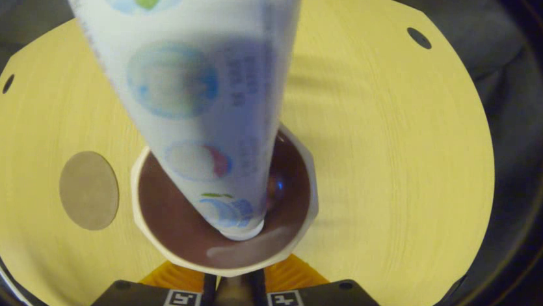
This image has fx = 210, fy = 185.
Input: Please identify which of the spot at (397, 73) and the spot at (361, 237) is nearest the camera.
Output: spot at (361, 237)
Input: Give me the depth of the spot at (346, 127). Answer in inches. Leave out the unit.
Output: 7.5
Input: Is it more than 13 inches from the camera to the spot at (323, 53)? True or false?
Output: false
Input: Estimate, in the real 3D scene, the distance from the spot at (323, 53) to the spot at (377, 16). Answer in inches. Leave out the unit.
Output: 6.7
